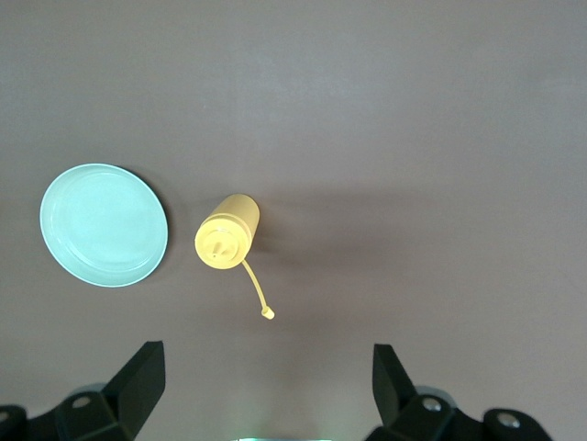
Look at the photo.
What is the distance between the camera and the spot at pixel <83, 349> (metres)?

0.630 metres.

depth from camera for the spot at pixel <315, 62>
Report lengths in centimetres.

51.2 centimetres.

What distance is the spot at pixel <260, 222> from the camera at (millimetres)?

571 millimetres.

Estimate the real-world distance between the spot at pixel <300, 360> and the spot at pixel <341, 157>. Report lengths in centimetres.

36.1 centimetres.

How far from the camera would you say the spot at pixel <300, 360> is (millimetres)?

631 millimetres.

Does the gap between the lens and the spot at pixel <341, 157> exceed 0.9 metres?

Nope.

